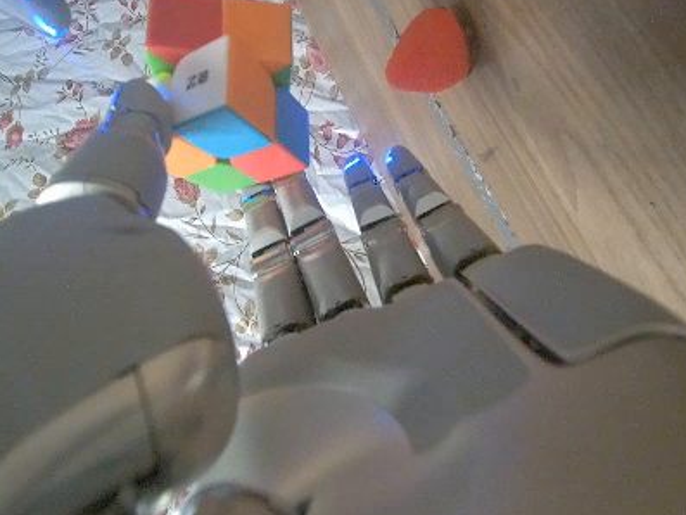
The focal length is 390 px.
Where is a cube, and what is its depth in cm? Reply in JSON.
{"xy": [279, 159], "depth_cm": 13.7}
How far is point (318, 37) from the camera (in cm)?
56.9
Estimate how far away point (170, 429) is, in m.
0.044
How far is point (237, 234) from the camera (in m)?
0.551
